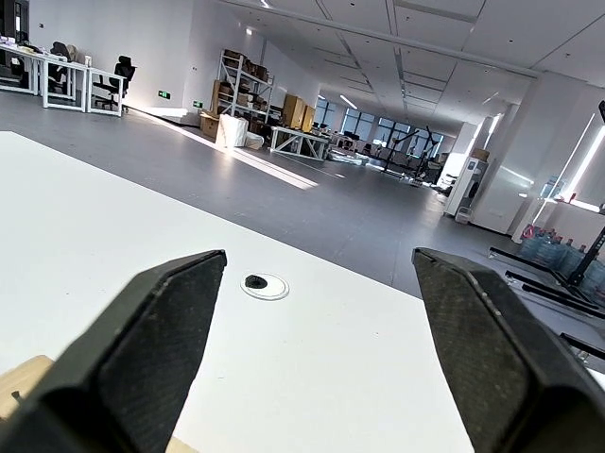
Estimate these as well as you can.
Can you see whether the surface at (208, 400) or the surface at (73, 432) is farther from the camera?
Answer:
surface at (208, 400)
How far do you reckon the surface at (460, 287) is from the surface at (382, 307), in inches? A rough figure will do.
Answer:
13
How far back from the surface at (268, 399) is the surface at (301, 268) along the optical axis, in inches? A rough figure will do.
Answer:
8
